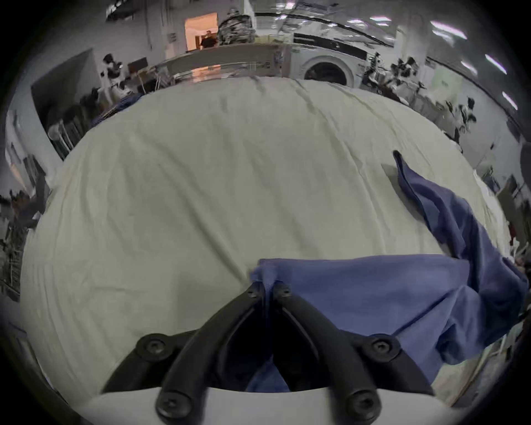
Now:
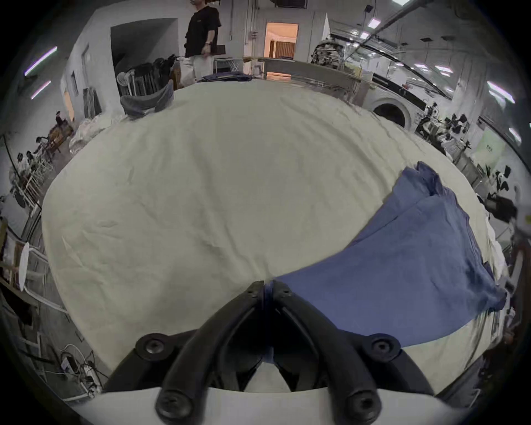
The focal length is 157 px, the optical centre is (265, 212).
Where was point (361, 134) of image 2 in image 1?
[229, 137]
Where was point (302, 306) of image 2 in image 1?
on the gripper
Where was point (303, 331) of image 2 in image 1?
on the gripper
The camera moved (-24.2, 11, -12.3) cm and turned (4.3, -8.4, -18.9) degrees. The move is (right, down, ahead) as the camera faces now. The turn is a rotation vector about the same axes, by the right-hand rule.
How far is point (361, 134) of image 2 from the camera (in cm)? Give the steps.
Match in image 1: (229, 137)
Lens distortion: too large to triangulate
Depth ≈ 33.7 cm
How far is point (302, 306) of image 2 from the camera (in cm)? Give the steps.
Match in image 1: it moves with the camera, so can't triangulate
Depth ≈ 8.6 cm
